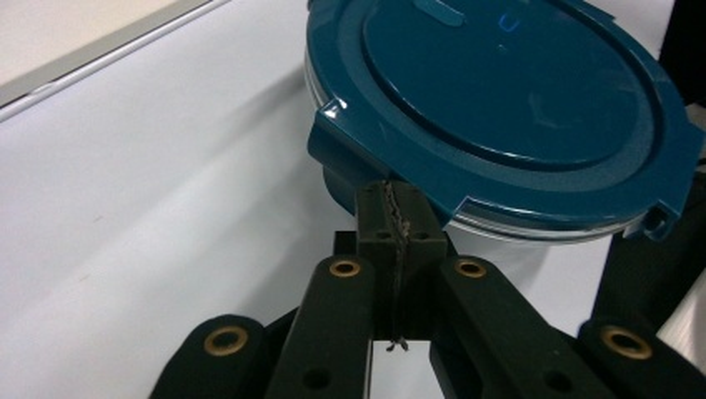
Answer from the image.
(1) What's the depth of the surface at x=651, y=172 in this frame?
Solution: Around 10.2cm
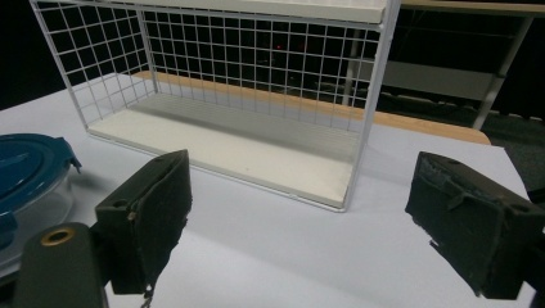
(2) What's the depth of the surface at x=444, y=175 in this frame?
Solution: Around 8.0cm
